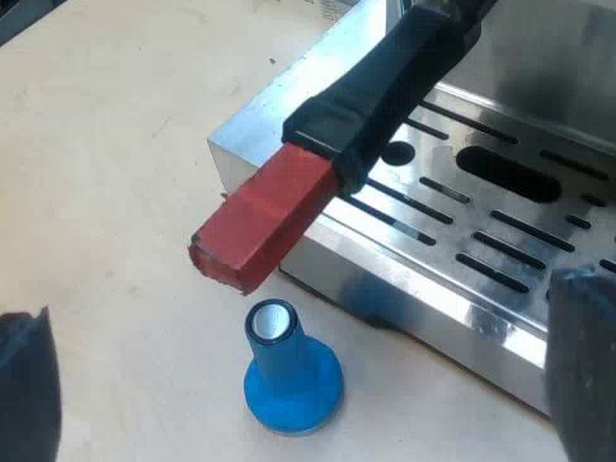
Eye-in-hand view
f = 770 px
How wide is the blue tamper seen at <291, 371> from the gripper's point of view?
A: 22.8 cm
B: 10.4 cm
C: 2.2 cm
D: 4.7 cm
=> D
distance camera the light wooden table seen at <57, 158>
A: 38.5 cm
B: 114.8 cm
C: 79.8 cm
D: 55.4 cm
=> D
